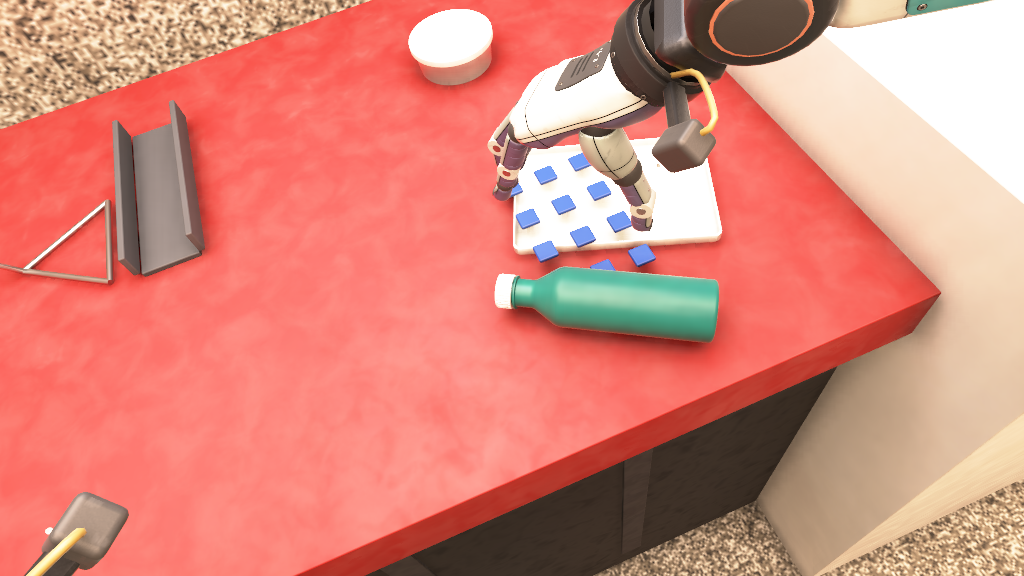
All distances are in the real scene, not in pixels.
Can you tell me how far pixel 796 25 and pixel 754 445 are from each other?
825 mm

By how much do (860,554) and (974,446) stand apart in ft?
2.269

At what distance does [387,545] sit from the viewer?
58.9cm

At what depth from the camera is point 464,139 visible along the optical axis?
832 millimetres

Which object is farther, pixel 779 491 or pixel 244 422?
pixel 779 491

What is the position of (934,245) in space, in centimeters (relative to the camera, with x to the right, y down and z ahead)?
(39.4, -4.0, 61.4)

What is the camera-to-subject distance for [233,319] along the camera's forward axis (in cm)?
72.2

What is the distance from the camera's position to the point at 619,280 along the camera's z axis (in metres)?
0.613

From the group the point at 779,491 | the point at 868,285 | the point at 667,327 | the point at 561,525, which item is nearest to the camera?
the point at 667,327

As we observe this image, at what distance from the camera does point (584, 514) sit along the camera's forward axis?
948 millimetres

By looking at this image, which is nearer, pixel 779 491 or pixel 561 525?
pixel 561 525

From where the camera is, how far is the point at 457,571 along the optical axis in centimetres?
92.7

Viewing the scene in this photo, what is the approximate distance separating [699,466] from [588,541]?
0.238 metres

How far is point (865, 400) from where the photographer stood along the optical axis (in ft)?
2.709

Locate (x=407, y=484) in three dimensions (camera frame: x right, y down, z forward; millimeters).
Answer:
(-94, 177, 593)

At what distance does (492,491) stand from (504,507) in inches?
2.20

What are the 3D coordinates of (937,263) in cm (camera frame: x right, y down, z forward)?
(40.0, -2.3, 61.9)

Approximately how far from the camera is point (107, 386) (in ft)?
2.280

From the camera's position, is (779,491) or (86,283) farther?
(779,491)

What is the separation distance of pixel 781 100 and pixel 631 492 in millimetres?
554

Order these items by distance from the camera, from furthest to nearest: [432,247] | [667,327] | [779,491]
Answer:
1. [779,491]
2. [432,247]
3. [667,327]

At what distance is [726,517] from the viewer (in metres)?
1.354

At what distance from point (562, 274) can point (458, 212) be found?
7.60 inches
